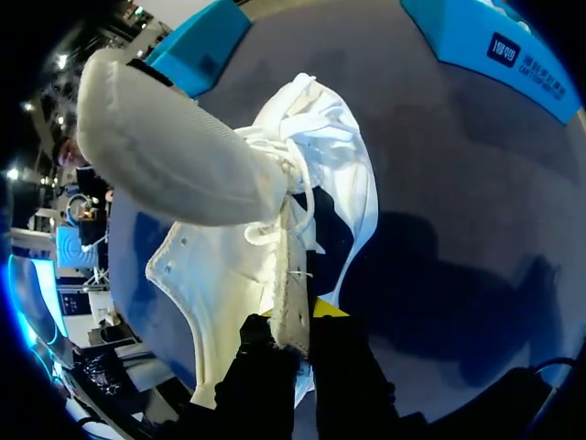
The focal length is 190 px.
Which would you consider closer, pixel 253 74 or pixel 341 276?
pixel 341 276

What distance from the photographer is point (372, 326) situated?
166 millimetres

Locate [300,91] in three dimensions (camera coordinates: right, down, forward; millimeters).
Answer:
(-4, -99, 118)

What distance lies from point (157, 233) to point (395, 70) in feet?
1.580

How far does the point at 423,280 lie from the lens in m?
0.155

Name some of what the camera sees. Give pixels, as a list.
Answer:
- shoe [275,230]

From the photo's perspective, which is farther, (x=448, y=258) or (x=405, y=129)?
(x=405, y=129)

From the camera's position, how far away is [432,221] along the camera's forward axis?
0.156 meters

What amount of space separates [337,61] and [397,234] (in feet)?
0.821

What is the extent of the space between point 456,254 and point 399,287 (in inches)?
2.65

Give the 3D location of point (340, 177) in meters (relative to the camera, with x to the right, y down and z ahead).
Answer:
(0.026, -0.036, 0.141)

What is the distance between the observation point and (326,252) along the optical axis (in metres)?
0.185

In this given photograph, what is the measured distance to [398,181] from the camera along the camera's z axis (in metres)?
0.170

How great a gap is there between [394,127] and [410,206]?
88 millimetres

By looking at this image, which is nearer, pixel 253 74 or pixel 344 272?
pixel 344 272

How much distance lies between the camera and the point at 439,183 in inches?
6.13

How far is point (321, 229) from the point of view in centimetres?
18.9

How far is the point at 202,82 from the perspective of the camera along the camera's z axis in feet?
0.865
